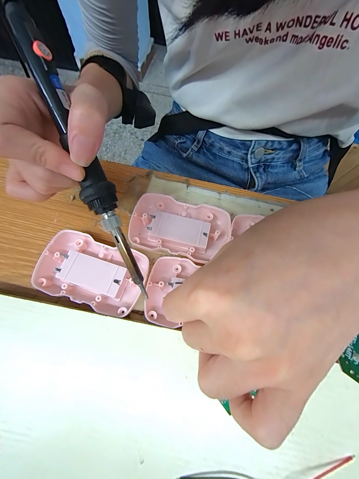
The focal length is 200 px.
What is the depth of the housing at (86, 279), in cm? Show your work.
Opposite edges: (40, 256), (140, 293)
Real span: about 9.1 cm
Apparent span = sqrt((140 - 40)^2 + (293 - 256)^2) = 107 px
Distance = focal length * real span / apparent span = 200 * 9.1 / 107 = 17.0 cm
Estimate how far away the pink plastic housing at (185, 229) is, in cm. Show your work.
Opposite edges: (131, 215), (228, 242)
Real span: about 9.4 cm
Apparent span = sqrt((228 - 131)^2 + (242 - 215)^2) = 101 px
Distance = focal length * real span / apparent span = 200 * 9.4 / 101 = 18.6 cm
